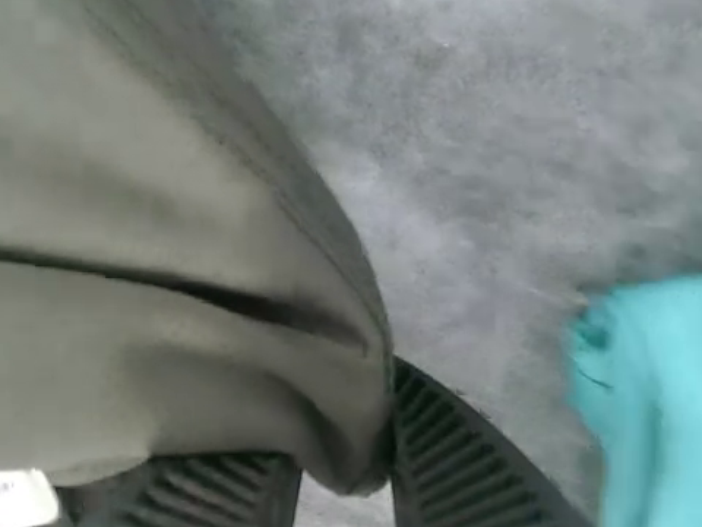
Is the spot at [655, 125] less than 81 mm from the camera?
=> Nope.
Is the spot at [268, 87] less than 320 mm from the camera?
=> Yep.
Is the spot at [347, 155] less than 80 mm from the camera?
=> Nope.
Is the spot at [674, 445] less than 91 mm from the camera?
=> Nope.
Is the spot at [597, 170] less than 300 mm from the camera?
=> Yep.
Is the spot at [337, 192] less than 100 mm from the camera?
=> Nope.
